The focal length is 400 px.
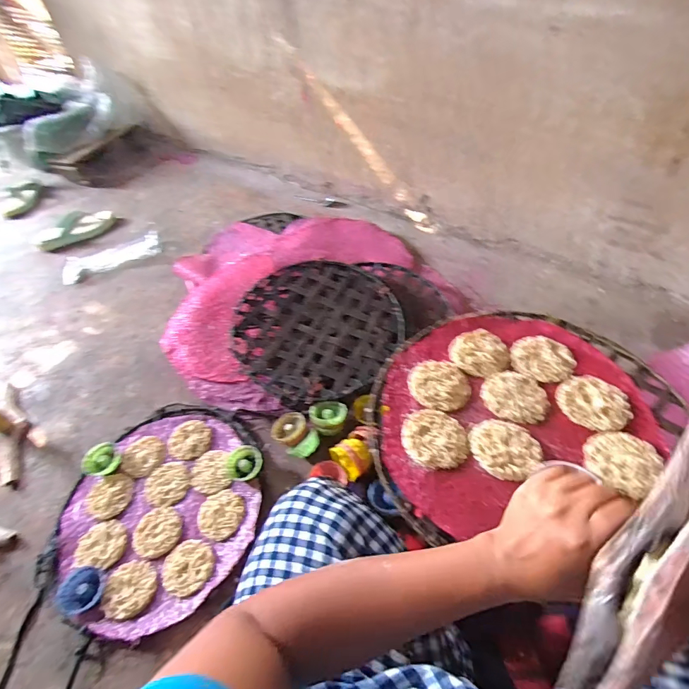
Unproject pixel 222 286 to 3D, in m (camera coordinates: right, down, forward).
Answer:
(-0.297, -0.142, 0.987)

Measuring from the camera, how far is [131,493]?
2.362ft

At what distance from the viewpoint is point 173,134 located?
5.273ft

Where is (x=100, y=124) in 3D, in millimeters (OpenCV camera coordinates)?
(-988, -891, 1640)

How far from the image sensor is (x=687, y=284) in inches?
33.23

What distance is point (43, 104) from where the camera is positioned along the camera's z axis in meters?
1.609

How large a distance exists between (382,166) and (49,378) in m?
0.988

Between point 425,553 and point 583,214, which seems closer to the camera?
point 425,553

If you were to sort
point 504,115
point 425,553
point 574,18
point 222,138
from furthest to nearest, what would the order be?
1. point 222,138
2. point 504,115
3. point 574,18
4. point 425,553

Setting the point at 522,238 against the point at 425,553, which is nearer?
the point at 425,553

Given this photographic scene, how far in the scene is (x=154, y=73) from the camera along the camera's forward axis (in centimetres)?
150.7

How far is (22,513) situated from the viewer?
0.724m

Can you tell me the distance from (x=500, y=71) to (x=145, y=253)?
40.23 inches

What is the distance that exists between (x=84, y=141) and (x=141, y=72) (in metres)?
0.351

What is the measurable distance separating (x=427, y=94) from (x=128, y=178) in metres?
1.201

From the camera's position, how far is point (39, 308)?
1091mm

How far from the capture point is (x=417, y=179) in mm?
1091

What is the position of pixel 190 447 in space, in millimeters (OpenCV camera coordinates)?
(-293, 195, 769)

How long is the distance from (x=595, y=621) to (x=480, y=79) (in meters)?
0.948

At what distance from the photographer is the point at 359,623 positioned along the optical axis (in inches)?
11.92

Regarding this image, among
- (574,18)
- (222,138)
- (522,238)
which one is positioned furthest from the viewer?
(222,138)

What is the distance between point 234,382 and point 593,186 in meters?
0.861

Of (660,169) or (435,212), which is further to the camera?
(435,212)
